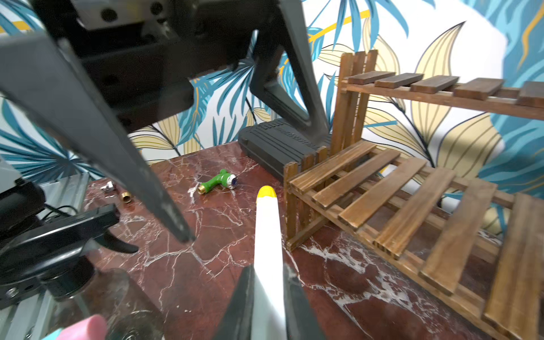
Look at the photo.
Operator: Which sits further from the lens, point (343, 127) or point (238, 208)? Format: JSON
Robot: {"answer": "point (238, 208)"}
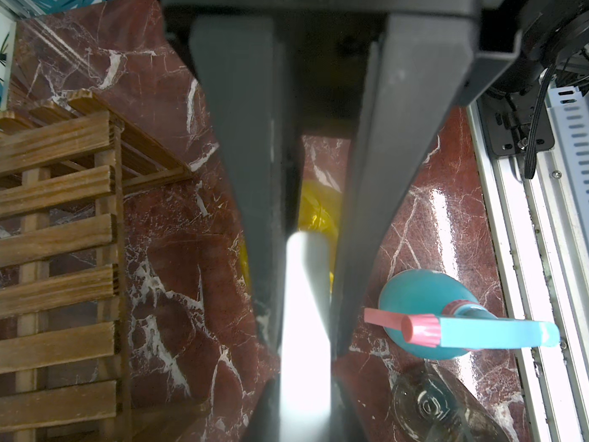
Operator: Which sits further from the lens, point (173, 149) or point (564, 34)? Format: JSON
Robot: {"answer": "point (173, 149)"}
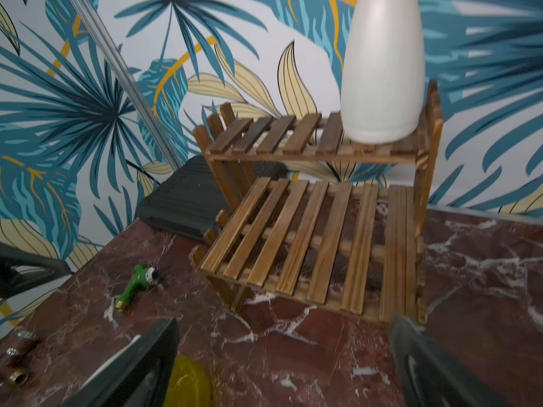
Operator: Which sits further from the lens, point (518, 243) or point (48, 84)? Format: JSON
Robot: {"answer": "point (48, 84)"}
